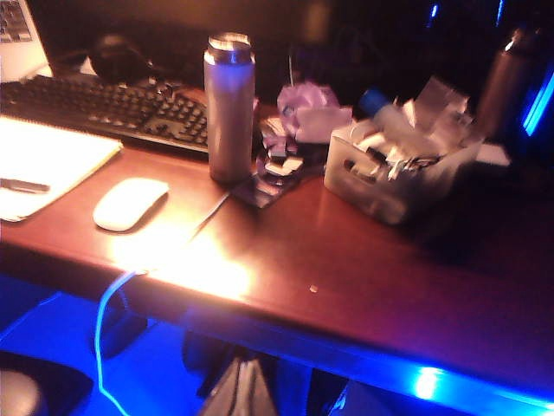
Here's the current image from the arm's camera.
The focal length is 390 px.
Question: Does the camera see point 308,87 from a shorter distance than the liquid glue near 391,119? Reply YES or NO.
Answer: NO

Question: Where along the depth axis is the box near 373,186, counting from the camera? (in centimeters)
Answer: ~54.0cm

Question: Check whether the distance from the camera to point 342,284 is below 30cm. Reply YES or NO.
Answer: NO

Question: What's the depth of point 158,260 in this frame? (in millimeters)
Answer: ~456mm

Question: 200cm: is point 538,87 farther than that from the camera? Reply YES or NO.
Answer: NO

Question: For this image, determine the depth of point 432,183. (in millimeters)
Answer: ~550mm

